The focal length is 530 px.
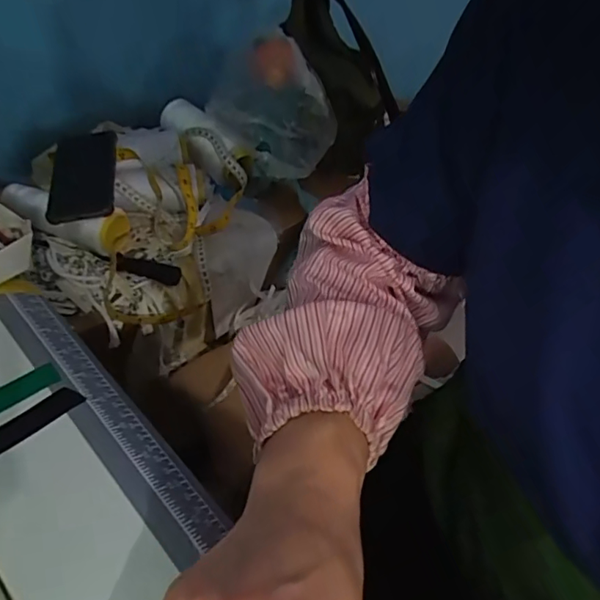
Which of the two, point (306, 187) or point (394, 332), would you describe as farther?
point (306, 187)

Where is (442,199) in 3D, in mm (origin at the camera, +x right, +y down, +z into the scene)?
(77, -54, 288)

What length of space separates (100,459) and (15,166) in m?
0.794

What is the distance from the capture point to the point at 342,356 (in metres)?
0.301

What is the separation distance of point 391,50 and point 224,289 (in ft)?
1.862

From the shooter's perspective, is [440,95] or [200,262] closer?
[440,95]

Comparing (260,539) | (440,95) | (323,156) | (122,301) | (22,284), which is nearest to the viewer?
(260,539)

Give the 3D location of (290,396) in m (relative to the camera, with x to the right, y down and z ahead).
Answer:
(-0.005, 0.053, 0.294)

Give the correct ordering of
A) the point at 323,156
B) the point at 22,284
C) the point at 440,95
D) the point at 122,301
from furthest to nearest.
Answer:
the point at 323,156, the point at 122,301, the point at 22,284, the point at 440,95

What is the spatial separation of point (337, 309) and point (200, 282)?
0.384m

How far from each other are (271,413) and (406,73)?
2.990 ft

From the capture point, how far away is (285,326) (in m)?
0.305

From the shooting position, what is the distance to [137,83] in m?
0.709

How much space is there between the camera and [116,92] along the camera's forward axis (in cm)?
71.2

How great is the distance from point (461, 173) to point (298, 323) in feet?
0.393

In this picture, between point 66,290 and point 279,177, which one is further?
point 279,177

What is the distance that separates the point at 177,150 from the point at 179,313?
0.254 metres

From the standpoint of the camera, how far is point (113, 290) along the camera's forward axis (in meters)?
0.626

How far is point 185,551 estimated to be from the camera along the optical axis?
0.883ft

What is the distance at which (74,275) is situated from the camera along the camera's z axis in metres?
0.640

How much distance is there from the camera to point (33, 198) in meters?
0.680

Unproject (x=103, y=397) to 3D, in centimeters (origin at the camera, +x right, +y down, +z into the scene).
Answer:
(-12.5, 6.2, 33.9)

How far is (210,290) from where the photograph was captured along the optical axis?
66.8cm
